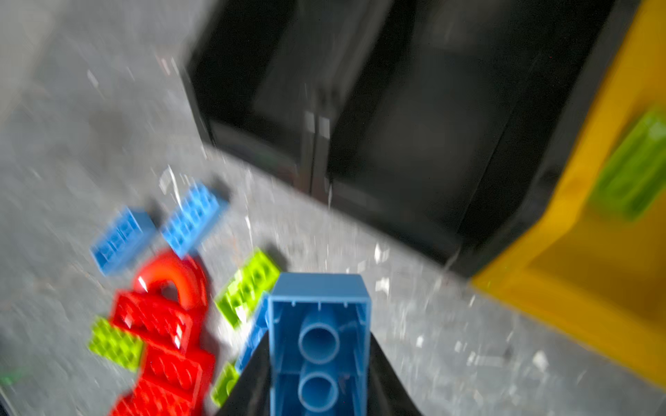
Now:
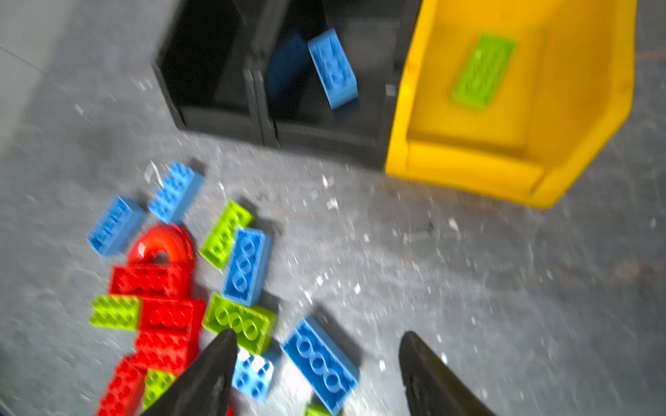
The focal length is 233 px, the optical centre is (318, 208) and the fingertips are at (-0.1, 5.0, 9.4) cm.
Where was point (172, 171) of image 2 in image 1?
[192, 195]
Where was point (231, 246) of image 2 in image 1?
[253, 310]
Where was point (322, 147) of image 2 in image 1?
[386, 227]
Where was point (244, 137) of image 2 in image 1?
[285, 178]
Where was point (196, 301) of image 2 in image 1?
[205, 357]
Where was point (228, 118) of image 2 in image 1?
[269, 153]
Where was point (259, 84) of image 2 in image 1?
[323, 138]
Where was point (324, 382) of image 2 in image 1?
out of view
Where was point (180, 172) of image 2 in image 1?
[201, 199]
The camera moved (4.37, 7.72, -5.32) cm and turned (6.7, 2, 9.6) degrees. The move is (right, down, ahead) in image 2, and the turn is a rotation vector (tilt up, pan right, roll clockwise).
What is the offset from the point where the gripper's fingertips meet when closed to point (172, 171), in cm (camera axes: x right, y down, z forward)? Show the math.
In image 1: (192, 195)
Lens distortion: small
Without the rotation = (192, 195) rotated by (-6.7, -2, -9.6) degrees = (182, 245)
Shift in y = 245 - 171 = 74 px
Pixels from centre = 245 - 208 = 37 px
Depth = (focal length · move down - pixels from centre · move ahead) / shift = (233 · 7.72 - 37 · (-5.32)) / 74 = (1798.76 - (-196.84)) / 74 = 1995.6 / 74 = 27.0 cm
Right of the camera ≈ -16.9 cm
Down from the camera ≈ -4.0 cm
Offset = (right, down, depth) - fingertips = (-16.9, -4.0, 27.0) - (-0.1, 5.0, 9.4) = (-16.8, -9.0, 17.6) cm
Between the fingers? no
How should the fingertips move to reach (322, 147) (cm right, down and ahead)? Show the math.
In image 1: (386, 227)
Lens distortion: small
Without the rotation = (386, 227) rotated by (-6.7, -2, -9.6) degrees = (383, 243)
Shift in y = 243 - 147 = 96 px
Pixels from centre = 243 - 208 = 35 px
Depth = (focal length · move down - pixels from centre · move ahead) / shift = (233 · 7.72 - 35 · (-5.32)) / 96 = (1798.76 - (-186.2)) / 96 = 1984.96 / 96 = 20.7 cm
Right of the camera ≈ 0.3 cm
Down from the camera ≈ -5.0 cm
Offset = (right, down, depth) - fingertips = (0.3, -5.0, 20.7) - (-0.1, 5.0, 9.4) = (0.4, -10.0, 11.3) cm
Between the fingers? no
